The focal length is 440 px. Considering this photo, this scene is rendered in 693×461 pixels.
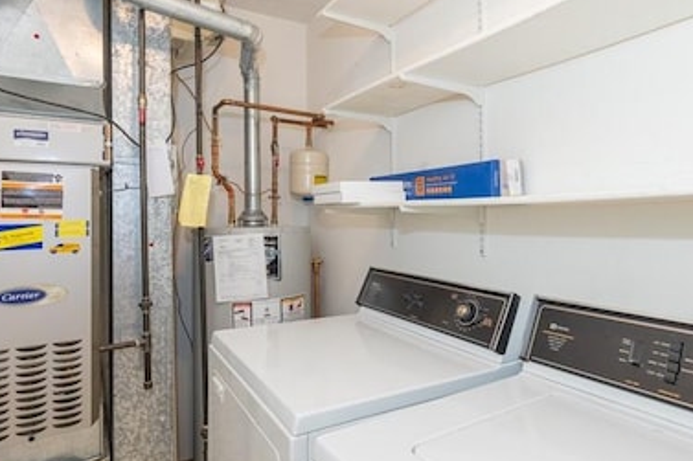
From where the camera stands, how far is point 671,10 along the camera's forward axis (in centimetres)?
103

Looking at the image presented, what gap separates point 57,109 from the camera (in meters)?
1.70

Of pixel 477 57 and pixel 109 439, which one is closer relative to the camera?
pixel 477 57

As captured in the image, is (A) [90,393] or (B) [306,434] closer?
(B) [306,434]

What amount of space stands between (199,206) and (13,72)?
85 centimetres

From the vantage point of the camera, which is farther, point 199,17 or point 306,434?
point 199,17

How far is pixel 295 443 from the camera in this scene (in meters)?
0.94

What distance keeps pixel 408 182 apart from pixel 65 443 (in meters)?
1.64

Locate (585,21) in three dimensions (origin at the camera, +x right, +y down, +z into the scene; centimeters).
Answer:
(62, -54, 110)

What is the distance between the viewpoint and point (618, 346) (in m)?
1.04

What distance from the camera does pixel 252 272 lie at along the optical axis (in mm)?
2108

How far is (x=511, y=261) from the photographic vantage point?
156 centimetres

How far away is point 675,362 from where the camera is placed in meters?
0.94

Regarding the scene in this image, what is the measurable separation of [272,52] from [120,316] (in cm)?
180

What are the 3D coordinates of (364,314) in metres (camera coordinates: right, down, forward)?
(0.08, 0.34, 1.81)

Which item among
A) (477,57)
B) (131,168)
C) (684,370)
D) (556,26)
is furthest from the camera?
(131,168)

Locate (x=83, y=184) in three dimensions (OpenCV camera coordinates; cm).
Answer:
(-98, -17, 165)

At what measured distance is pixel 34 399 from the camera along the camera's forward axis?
1595 mm

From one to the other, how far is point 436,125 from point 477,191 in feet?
1.90

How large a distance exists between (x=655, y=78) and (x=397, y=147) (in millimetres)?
1139

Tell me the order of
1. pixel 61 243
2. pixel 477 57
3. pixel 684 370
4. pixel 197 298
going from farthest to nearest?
pixel 197 298 > pixel 61 243 > pixel 477 57 > pixel 684 370

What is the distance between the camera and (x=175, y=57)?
236 cm

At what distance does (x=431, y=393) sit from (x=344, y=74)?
1928 mm
